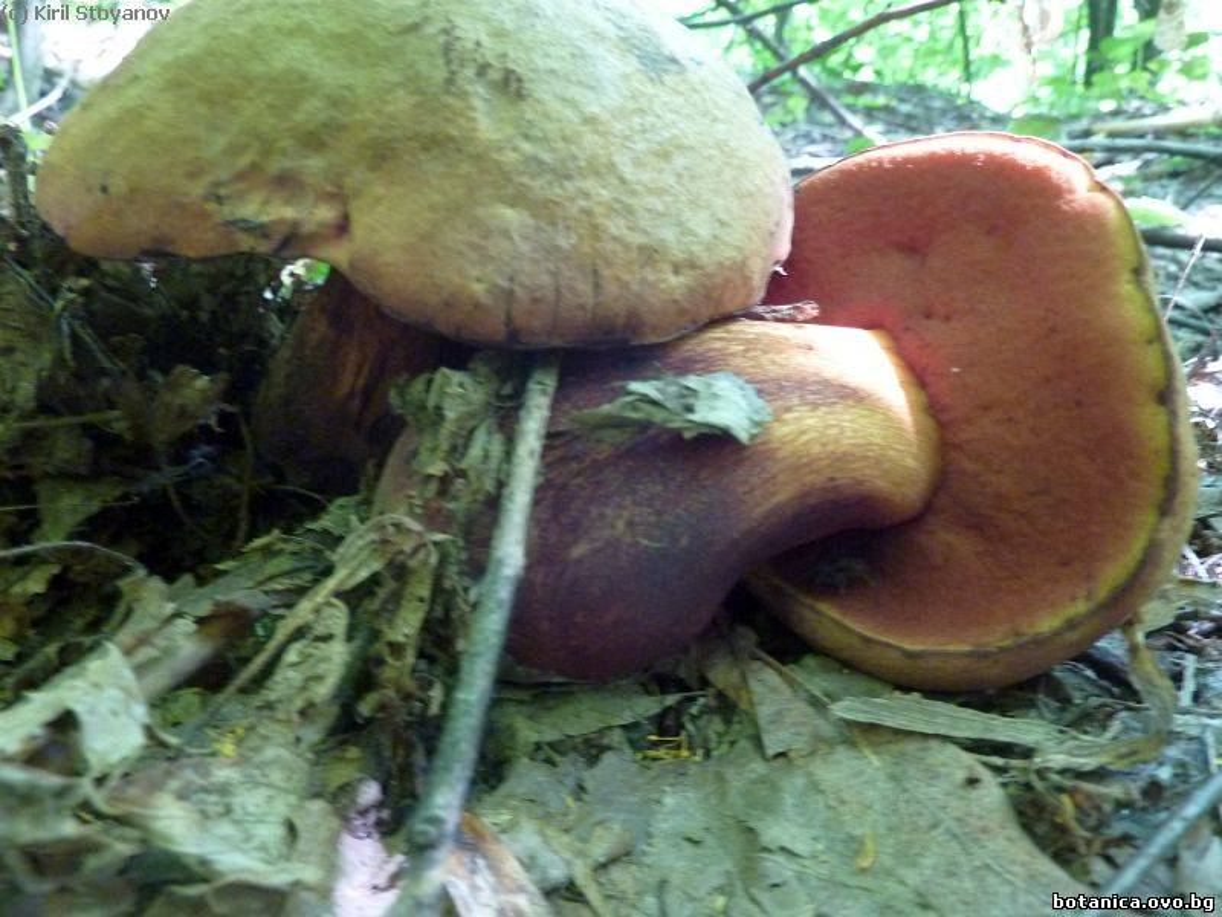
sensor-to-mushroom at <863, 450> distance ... 25.4 cm
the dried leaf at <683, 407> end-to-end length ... 3.3 cm
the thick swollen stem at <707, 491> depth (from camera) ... 24.3 cm
